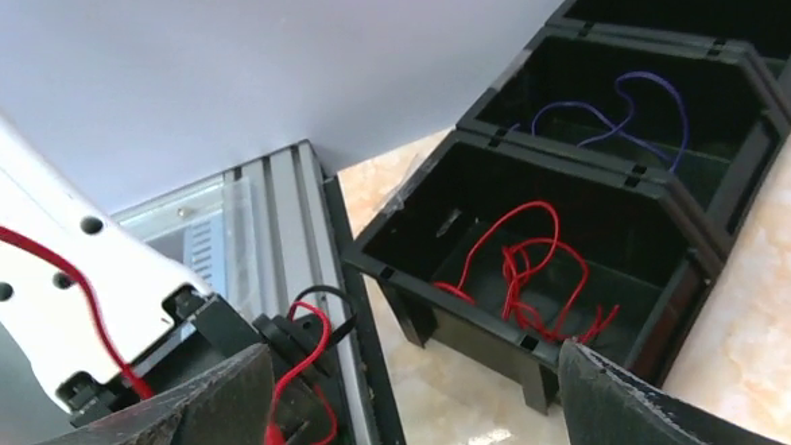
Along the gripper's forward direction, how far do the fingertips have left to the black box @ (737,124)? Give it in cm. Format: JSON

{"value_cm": 22.4}

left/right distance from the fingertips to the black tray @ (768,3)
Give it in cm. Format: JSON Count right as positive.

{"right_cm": 25.9}

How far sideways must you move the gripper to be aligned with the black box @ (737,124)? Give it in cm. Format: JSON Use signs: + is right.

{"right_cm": 20.8}

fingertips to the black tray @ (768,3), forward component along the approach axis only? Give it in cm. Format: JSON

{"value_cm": 33.4}

